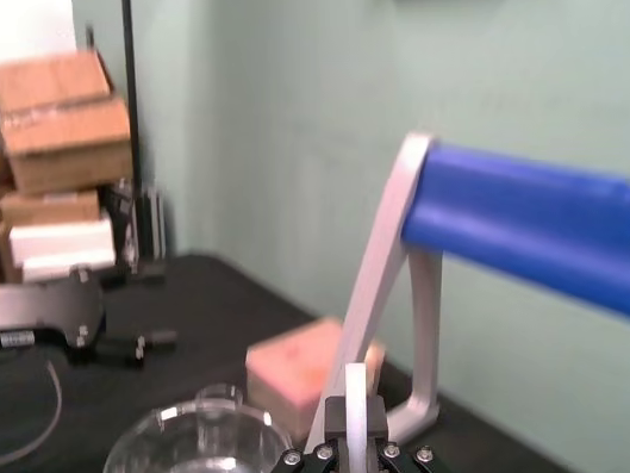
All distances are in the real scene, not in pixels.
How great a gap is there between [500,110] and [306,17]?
48.5 centimetres

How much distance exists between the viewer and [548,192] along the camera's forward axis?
265mm

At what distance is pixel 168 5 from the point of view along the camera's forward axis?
1.427 m

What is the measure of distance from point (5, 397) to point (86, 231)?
48.80 inches

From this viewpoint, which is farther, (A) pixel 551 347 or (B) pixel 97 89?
(B) pixel 97 89

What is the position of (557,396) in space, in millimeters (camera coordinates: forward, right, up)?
(671, 356, -234)

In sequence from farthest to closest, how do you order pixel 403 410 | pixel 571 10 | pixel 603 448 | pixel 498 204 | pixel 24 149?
pixel 24 149, pixel 603 448, pixel 571 10, pixel 403 410, pixel 498 204

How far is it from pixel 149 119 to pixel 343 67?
1024mm

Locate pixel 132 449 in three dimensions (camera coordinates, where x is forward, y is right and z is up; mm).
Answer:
(255, -100, -117)

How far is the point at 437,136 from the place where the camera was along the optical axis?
765 mm

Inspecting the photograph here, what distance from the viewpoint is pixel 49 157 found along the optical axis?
158.8 cm

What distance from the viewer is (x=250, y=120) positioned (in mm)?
1187

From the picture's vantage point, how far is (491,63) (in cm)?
67.3

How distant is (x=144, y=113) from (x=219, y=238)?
0.634 m

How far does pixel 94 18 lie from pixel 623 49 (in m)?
2.079

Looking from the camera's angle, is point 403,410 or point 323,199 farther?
point 323,199

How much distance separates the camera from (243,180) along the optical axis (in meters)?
1.263

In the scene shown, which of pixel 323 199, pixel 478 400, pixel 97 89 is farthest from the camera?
pixel 97 89

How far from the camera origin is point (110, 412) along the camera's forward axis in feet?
1.447

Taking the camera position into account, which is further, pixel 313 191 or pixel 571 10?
pixel 313 191

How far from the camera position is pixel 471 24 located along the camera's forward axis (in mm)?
688

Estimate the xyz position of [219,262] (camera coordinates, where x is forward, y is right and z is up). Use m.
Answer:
(0.812, -0.164, -0.045)

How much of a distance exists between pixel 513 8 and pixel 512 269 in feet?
1.682
